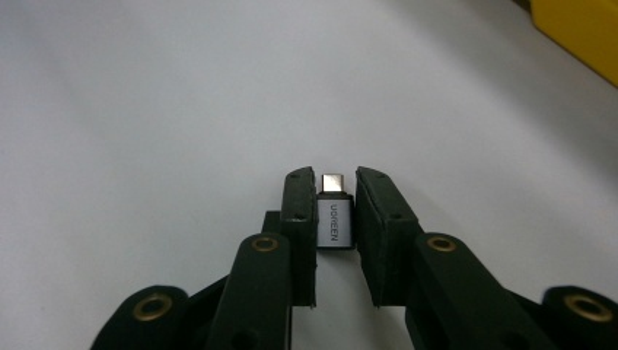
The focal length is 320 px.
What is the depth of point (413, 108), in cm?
13.2
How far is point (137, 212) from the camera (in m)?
0.114
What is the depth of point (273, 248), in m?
0.065
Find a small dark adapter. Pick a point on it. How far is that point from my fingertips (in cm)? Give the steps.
Where the fingertips would meet: at (333, 193), depth ≈ 11.2 cm
Small dark adapter: at (335, 201), depth ≈ 8.9 cm
Ahead = object depth - fingertip depth = 8.9 - 11.2 = -2.3 cm
Right of the fingertips ≈ -0.1 cm
Down from the fingertips ≈ 0.1 cm
Total distance = √(ahead² + right² + down²) = √((-2.3)² + (-0.1)² + 0.1²) = 2.3 cm
